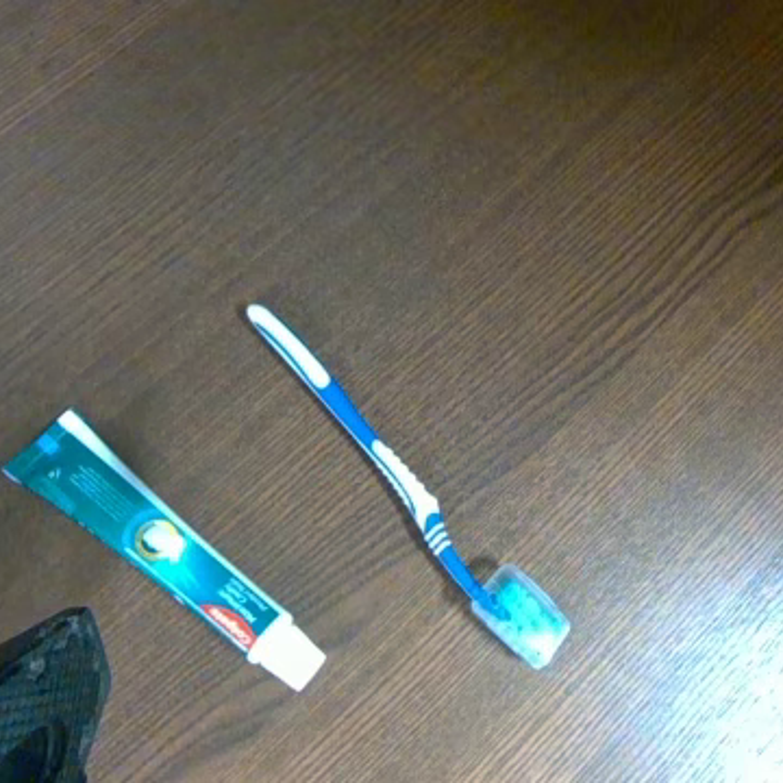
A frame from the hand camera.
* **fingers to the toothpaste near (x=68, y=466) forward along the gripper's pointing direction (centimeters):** 16.6
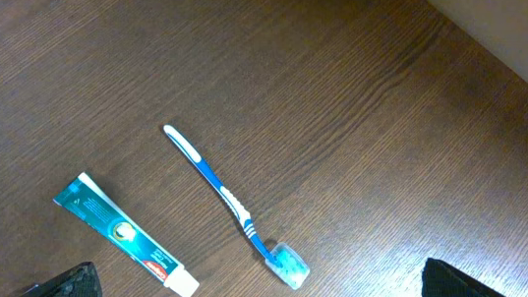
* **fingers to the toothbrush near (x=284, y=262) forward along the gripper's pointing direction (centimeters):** 14.0
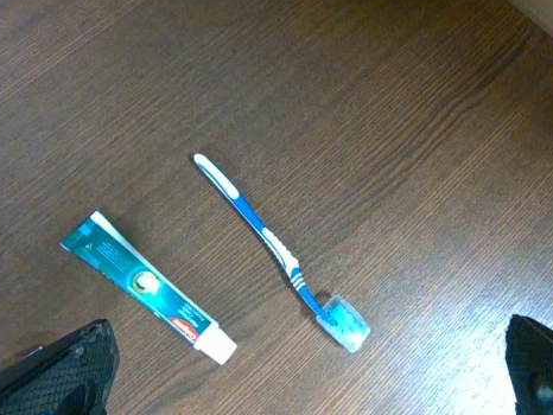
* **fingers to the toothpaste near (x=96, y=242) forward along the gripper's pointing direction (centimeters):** 16.8
